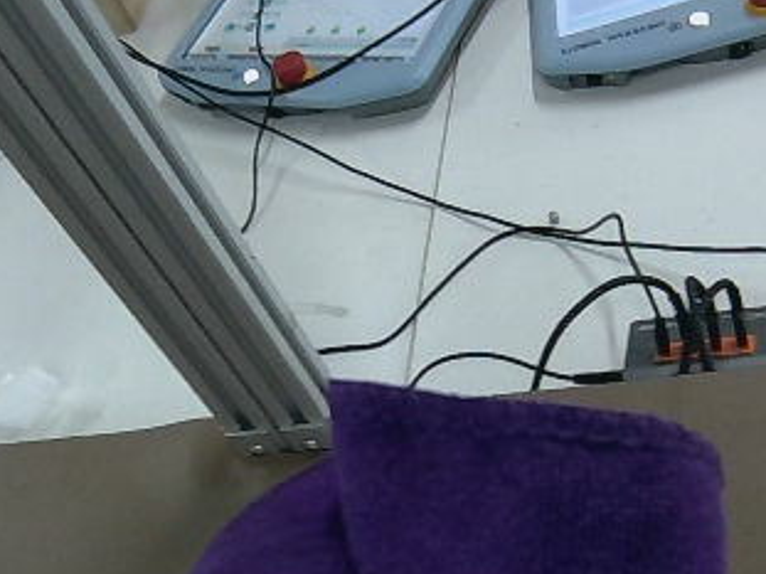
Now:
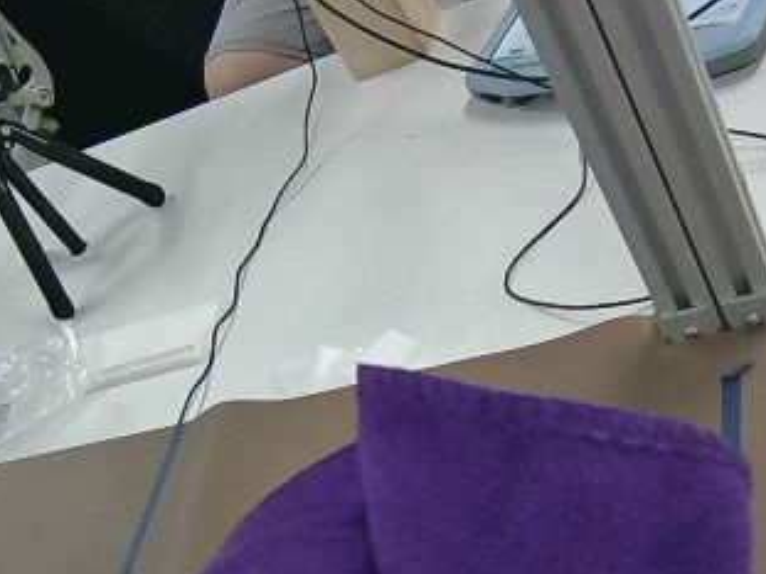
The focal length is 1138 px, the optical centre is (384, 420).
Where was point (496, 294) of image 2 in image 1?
hidden
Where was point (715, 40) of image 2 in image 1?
[388, 77]
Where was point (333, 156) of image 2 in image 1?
hidden
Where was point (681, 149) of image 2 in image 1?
[208, 304]
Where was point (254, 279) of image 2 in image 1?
out of view
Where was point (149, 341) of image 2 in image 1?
out of view
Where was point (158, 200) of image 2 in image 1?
out of view
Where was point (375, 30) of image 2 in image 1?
out of view
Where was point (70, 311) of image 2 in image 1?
out of view
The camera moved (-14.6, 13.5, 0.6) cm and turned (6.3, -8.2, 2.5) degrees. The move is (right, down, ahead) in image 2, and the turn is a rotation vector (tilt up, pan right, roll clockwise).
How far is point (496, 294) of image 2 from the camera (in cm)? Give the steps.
Match in image 1: hidden, so can't triangulate
Depth ≈ 92.5 cm
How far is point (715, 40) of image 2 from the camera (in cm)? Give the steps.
Match in image 1: (388, 77)
Lens distortion: small
Without the rotation = (388, 77) rotated by (-6.3, 8.2, -2.5) degrees = (538, 204)
Shift in x = 538 − 715 = -177 px
Pixels from centre = 538 − 384 = 154 px
Depth = (focal length × move right − pixels from centre × move ahead) / shift = (1138 × (-14.6) − 154 × 0.6) / (-177) = (-16614.8 − 92.4) / (-177) = -16707.2 / (-177) = 94.4 cm
